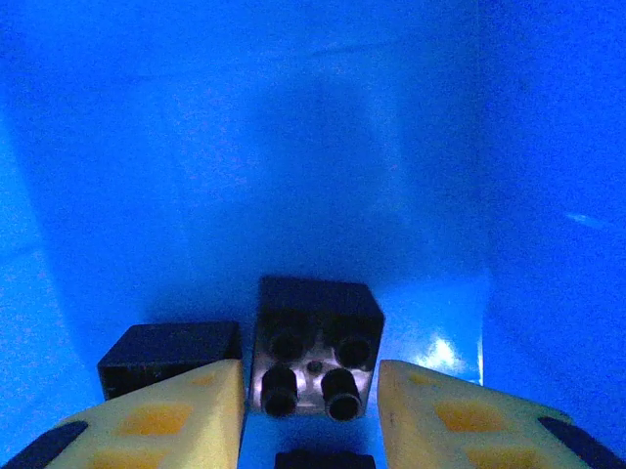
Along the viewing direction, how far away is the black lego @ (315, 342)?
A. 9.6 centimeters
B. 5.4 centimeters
A
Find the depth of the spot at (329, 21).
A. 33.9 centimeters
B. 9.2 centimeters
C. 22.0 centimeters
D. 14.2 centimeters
B
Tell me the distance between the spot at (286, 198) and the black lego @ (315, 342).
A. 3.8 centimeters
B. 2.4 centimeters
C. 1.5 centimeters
A
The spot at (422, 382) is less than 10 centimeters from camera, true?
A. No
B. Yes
B
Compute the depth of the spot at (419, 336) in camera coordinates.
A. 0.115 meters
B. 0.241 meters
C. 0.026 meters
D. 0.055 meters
A
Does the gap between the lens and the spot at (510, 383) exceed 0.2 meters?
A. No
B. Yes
A
